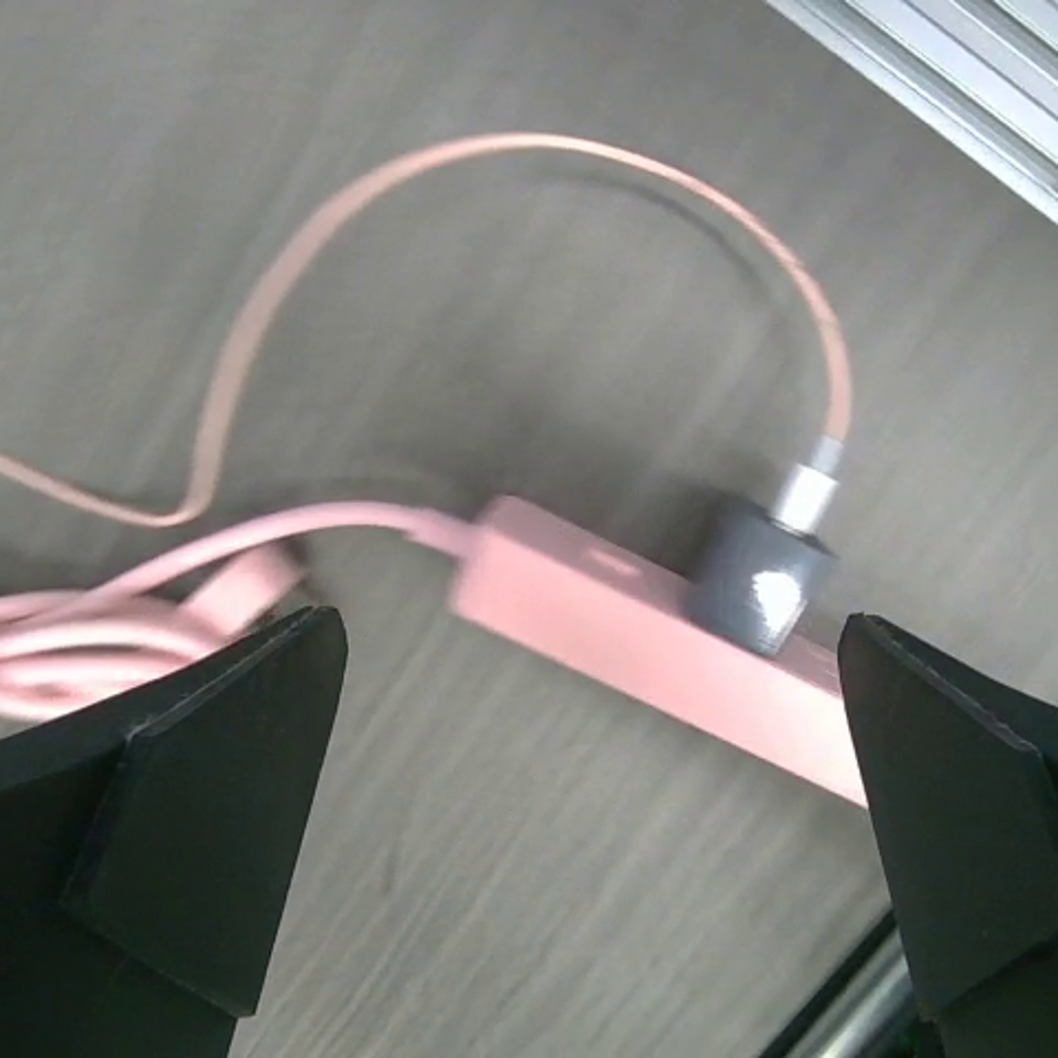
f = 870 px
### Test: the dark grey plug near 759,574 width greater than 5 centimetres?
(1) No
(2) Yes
1

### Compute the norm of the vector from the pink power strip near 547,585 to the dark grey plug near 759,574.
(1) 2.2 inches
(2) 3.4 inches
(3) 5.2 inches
1

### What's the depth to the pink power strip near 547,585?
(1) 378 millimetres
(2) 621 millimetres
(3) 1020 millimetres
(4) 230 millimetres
4

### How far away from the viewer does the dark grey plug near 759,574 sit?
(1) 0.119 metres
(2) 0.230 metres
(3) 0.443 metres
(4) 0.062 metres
2

